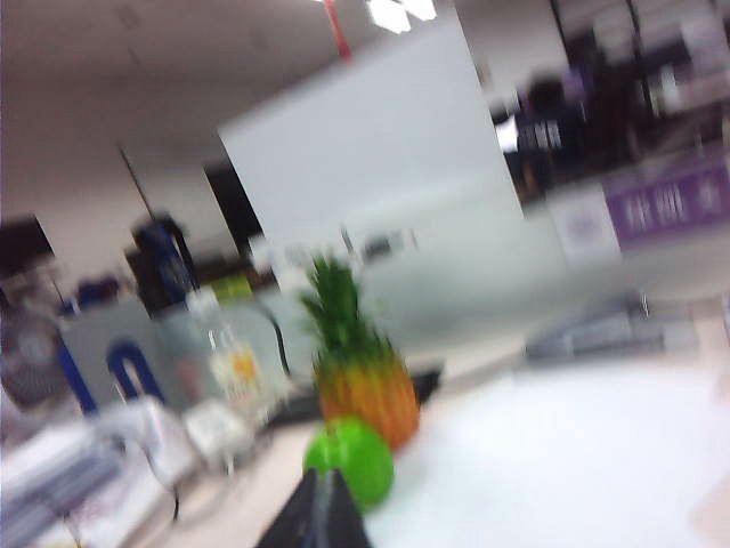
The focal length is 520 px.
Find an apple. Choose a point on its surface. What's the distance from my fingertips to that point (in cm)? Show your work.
Where the fingertips would meet: pixel (323, 474), depth ≈ 9.6 cm
Apple: pixel (355, 458), depth ≈ 43.8 cm
Forward = object depth − fingertip depth = 43.8 − 9.6 = 34.2 cm
Right of the fingertips ≈ -0.5 cm
Down from the fingertips ≈ 11.9 cm
Distance = √(forward² + right² + down²) = √(34.2² + (-0.5)² + 11.9²) = 36.2 cm
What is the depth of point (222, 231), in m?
4.93
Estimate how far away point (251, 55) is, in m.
4.67
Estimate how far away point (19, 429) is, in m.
0.89
